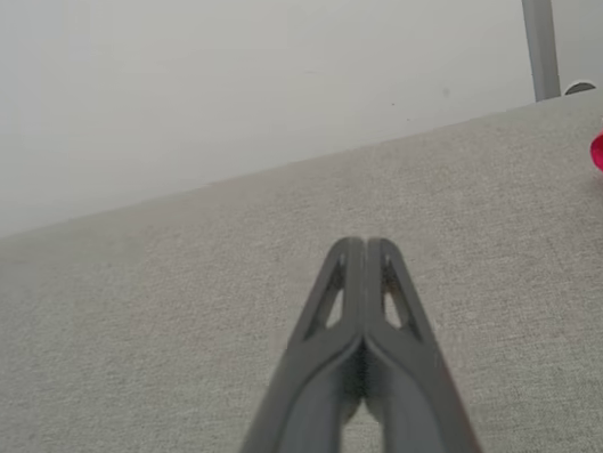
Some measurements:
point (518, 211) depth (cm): 31.0
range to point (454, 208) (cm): 33.3
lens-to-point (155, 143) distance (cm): 66.0
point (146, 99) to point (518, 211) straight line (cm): 45.8
